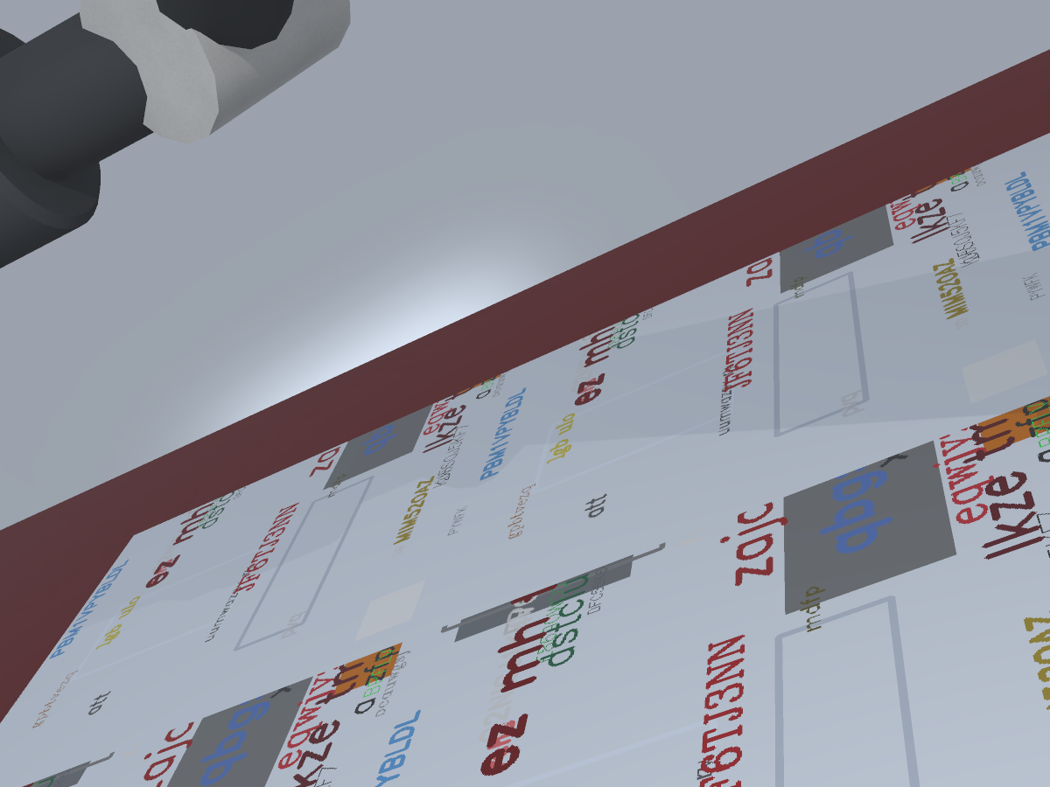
Query: At what distance from the camera does the spot at pixel (31, 125) appear (m)?
Result: It's 0.433 m away.
Query: What distance separates the spot at pixel (31, 125) from the spot at pixel (241, 79) (m)?
Result: Around 0.068 m.
Query: What is the distance between the camera and the spot at pixel (325, 690) (m)?
Result: Approximately 0.796 m.
Query: The spot at pixel (80, 179) and the spot at pixel (326, 599): which of them is farther from the lens?
Result: The spot at pixel (326, 599) is more distant.
Query: What is the distance between the spot at pixel (80, 179) and the spot at pixel (325, 690), measured point to point (m)?
Result: Straight line: 0.400 m.
